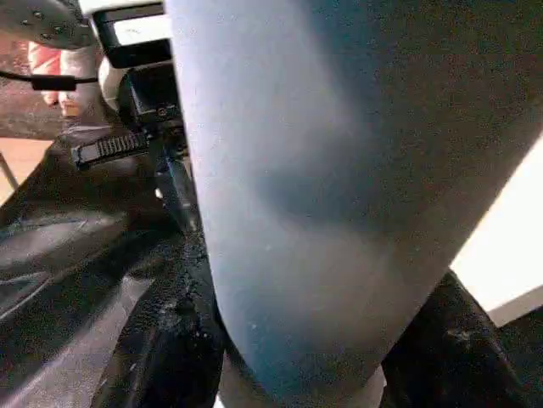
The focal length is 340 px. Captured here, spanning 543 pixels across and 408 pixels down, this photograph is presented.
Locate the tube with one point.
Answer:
[322,213]

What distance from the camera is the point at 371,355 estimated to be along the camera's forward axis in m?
0.07

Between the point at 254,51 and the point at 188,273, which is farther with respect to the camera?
the point at 188,273

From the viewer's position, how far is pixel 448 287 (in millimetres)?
73

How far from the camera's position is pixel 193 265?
0.258 ft

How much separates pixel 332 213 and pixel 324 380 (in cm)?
4.6

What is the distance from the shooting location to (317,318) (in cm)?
6.4

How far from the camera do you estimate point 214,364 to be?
2.99 inches

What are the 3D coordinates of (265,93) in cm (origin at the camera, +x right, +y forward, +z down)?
(-0.1, 4.2, -1.4)

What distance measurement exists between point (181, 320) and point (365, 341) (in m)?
0.04

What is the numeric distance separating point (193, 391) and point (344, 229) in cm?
4.9

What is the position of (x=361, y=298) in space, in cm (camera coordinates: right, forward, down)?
(1.6, 6.0, 1.7)

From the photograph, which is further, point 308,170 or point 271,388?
point 271,388

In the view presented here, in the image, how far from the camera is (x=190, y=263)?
0.260ft

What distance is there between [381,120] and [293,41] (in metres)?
0.01

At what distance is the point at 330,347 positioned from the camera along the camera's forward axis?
69 mm

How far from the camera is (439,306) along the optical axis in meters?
0.07
